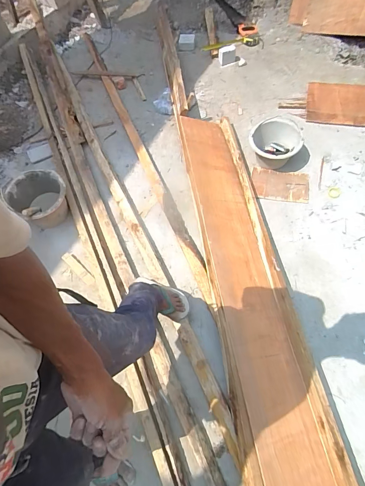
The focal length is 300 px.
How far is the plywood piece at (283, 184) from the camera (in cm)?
161.3
